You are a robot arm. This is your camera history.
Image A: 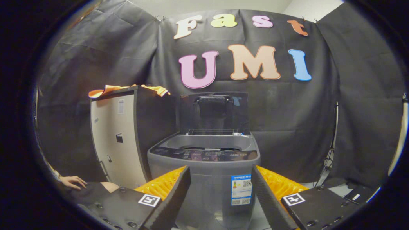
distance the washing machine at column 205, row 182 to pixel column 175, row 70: 86.0 cm
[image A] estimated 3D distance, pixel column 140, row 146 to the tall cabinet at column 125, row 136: 7.4 cm
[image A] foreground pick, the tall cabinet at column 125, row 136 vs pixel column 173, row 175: pixel column 173, row 175
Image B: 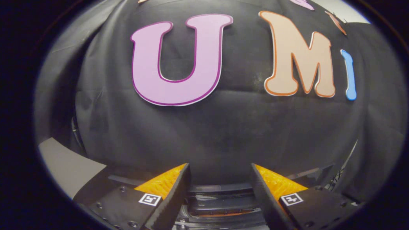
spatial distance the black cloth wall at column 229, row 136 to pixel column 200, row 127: 8.0 cm
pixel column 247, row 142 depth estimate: 33.2 cm
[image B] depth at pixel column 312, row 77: 25.4 cm
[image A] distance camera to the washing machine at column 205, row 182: 34.4 cm
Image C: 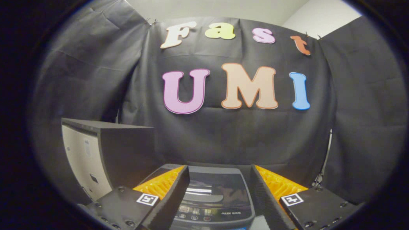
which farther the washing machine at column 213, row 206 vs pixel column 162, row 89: pixel column 162, row 89
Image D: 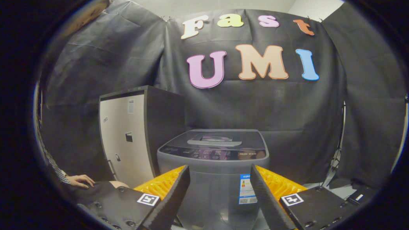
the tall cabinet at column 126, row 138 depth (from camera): 42.8 cm
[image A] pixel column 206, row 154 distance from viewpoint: 39.0 cm
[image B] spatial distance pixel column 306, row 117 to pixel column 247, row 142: 20.7 cm
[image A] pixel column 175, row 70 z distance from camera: 89.5 cm
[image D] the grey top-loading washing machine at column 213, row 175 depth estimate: 34.9 cm
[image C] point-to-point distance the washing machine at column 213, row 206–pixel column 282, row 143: 55.9 cm
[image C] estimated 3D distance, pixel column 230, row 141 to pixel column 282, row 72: 58.2 cm
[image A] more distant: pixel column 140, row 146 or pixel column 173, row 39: pixel column 173, row 39
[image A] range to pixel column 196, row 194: 35.5 cm
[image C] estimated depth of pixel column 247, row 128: 65.2 cm
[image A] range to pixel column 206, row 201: 35.3 cm
